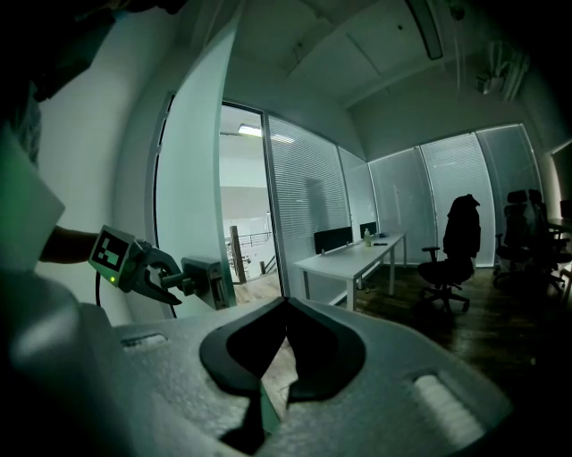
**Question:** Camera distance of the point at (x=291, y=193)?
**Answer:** 1260 millimetres

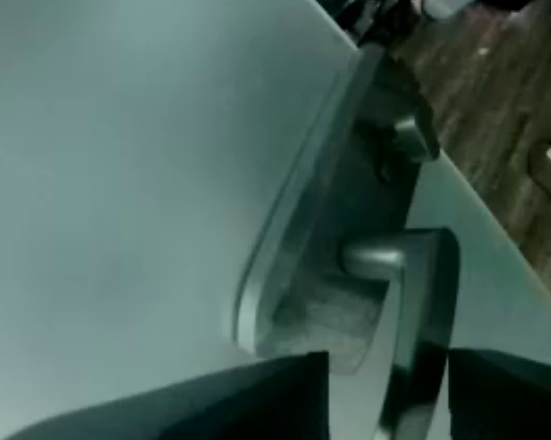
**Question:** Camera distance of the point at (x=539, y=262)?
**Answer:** 788 millimetres

